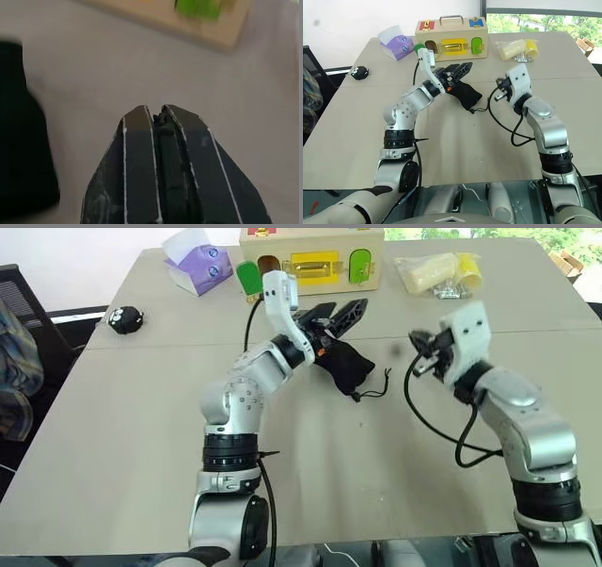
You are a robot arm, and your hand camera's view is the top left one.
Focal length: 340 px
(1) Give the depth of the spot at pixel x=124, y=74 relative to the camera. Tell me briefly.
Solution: Roughly 0.312 meters from the viewpoint.
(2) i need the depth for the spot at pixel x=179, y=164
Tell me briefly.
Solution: I'd estimate 0.072 meters.
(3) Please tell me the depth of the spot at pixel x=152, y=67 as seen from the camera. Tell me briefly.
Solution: About 0.327 meters.
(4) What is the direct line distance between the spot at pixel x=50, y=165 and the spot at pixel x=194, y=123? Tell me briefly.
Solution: Straight line: 0.130 meters.
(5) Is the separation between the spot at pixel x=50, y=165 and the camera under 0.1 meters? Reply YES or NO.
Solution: NO
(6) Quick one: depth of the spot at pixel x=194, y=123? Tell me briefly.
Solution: 0.082 meters or so.
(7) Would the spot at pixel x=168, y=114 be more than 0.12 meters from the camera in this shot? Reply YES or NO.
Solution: NO
